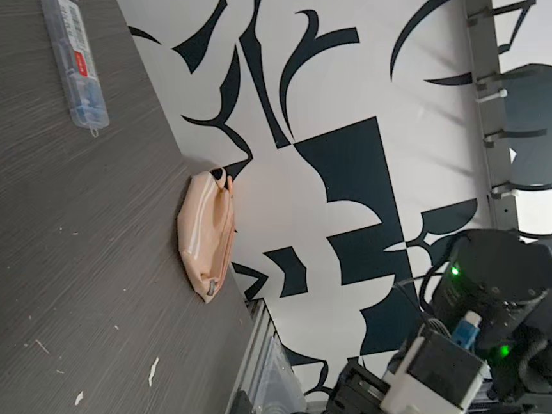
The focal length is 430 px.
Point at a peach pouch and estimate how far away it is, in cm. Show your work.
Pixel: (208, 237)
Edge pixels: (203, 172), (209, 301)
Size in the image = √((209 - 203)² + (301 - 172)²) = 129 px
Physical size ≈ 19.9 cm
Depth = focal length · physical size / size in the image = 430 · 19.9 / 129 = 66.3 cm
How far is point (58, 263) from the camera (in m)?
0.392
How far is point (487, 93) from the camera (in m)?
0.579
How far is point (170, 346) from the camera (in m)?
0.529
